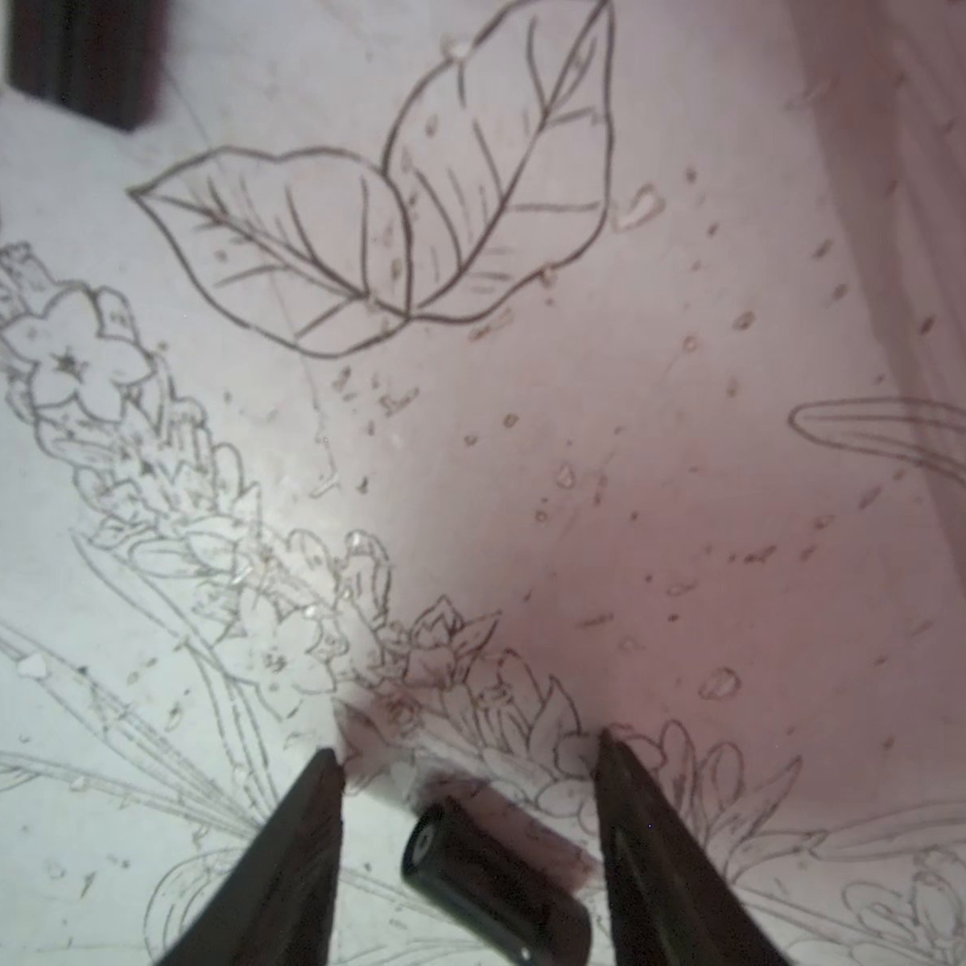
Operator: pointing at the black pen cap @ (493, 878): required horizontal and vertical move
(in centimetres)
Robot: 0.6 centimeters right, 1.9 centimeters down
